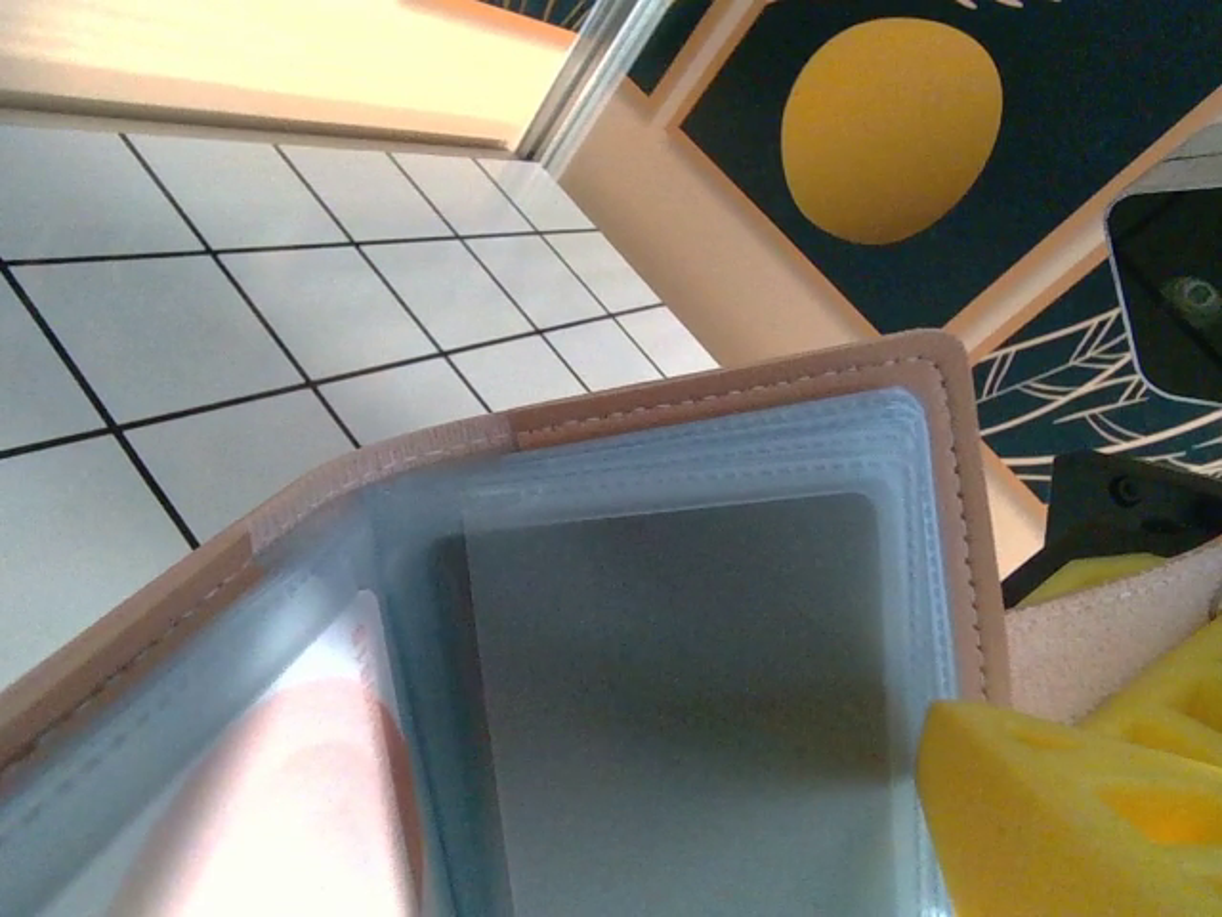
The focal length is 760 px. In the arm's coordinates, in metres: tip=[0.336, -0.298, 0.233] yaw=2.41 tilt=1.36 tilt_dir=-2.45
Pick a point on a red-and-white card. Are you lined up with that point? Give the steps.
Red-and-white card: pixel (287, 805)
Going straight down, the gripper lands at: (426, 880)
Error right in the image ≈ -0.032 m
Error up in the image ≈ -0.010 m (measured in the arm's xy plane; from this camera angle, the point appears above the landing spot)
Image right, in the arm's axes = (cos(yaw), sin(yaw)) = (cos(2.41), sin(2.41)) = (-0.744, 0.668)
Image up, in the arm's axes = (-sin(yaw), cos(yaw)) = (-0.668, -0.744)
Move = error right × image right + error up × image up = -0.032 × (-0.744, 0.668) + (-0.010) × (-0.668, -0.744) = (0.030, -0.014) m
Goal = tip + move = (0.336, -0.298) + (0.030, -0.014) = (0.366, -0.312) m
Distance to move = √(0.030² + (-0.014)²) = 0.033 m
Lined up (within 0.02 m)? 0.033 ≥ 0.02, so no
